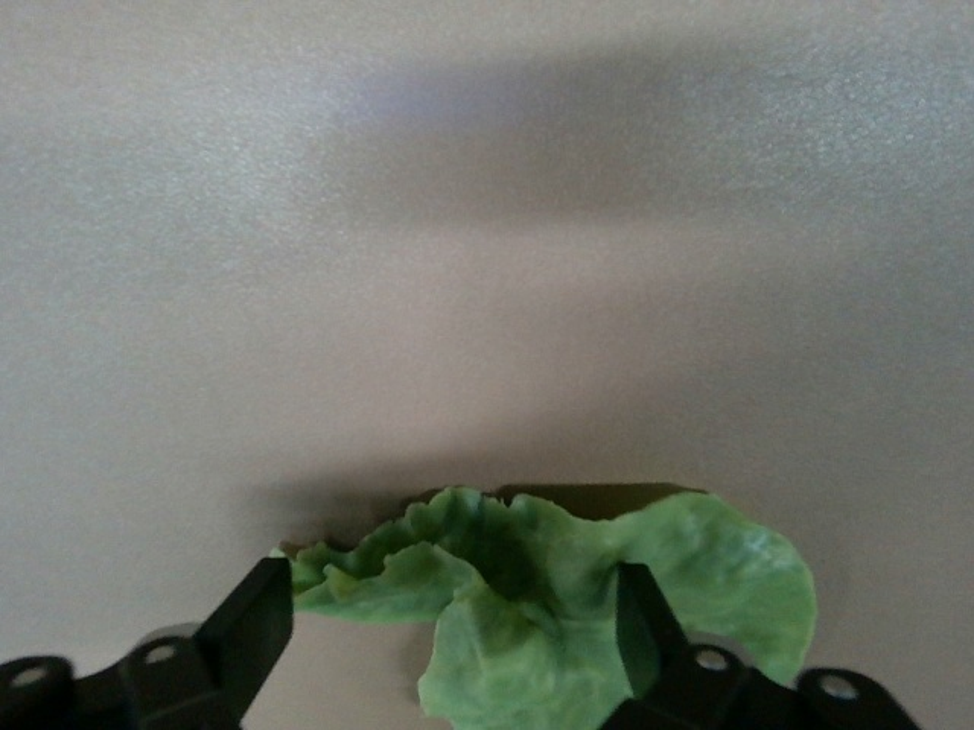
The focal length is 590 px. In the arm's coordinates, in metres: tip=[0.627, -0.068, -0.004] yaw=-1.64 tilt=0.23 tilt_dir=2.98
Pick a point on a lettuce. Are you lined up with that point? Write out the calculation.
Lettuce: pixel (534, 601)
Where the gripper would land: (454, 594)
Error right in the image ≈ 0.022 m
Error up in the image ≈ 0.008 m
Image right, in the arm's axes = (cos(yaw), sin(yaw)) = (cos(-1.64), sin(-1.64)) = (-0.069, -0.998)
Image up, in the arm's axes = (-sin(yaw), cos(yaw)) = (0.998, -0.069)
Move = error right × image right + error up × image up = 0.022 × (-0.069, -0.998) + 0.008 × (0.998, -0.069) = (0.006, -0.023) m
Goal = tip + move = (0.627, -0.068) + (0.006, -0.023) = (0.633, -0.091) m
Distance to move = √(0.006² + (-0.023)²) = 0.024 m
Lined up (within 0.02 m)? 0.024 ≥ 0.02, so no
